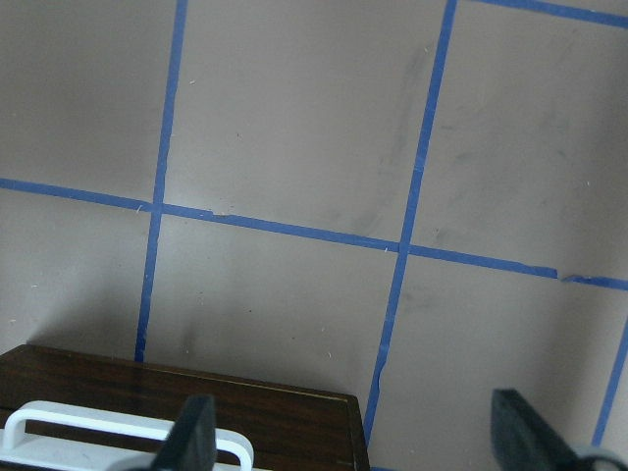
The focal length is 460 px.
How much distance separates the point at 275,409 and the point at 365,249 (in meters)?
0.170

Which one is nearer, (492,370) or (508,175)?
(508,175)

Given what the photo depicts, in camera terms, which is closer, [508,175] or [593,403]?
[508,175]

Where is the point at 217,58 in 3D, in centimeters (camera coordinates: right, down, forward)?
(-9.0, -16.5, 42.1)

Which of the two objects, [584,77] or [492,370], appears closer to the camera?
[584,77]

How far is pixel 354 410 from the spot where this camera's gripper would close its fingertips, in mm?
296

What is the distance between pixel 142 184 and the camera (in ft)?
1.438

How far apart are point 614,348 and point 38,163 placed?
0.596 m

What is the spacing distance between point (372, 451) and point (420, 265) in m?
0.204

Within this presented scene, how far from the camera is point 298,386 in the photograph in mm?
465

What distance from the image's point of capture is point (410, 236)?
1.451 ft

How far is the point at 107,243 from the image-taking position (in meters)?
0.447

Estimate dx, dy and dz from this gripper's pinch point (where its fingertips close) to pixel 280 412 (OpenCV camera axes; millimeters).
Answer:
(-44, 99, 248)

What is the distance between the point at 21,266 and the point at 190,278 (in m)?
0.170

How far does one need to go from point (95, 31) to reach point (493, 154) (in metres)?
0.387

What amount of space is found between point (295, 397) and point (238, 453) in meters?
0.140

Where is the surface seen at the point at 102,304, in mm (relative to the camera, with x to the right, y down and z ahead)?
(-213, 67, 457)

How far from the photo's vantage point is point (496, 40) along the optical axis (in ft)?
1.359

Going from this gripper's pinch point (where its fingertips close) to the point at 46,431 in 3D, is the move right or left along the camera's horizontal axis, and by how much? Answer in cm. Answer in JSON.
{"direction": "left", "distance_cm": 21.0}

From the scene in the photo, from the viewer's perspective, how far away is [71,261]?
45.1 centimetres

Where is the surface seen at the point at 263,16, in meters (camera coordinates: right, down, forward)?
(-0.047, -0.202, 0.414)

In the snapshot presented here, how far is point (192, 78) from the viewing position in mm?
424

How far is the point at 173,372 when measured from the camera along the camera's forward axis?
1.487 ft

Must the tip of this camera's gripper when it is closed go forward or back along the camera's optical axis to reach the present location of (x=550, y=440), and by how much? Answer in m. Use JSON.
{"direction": "back", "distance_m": 0.048}

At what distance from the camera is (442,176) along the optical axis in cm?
43.3
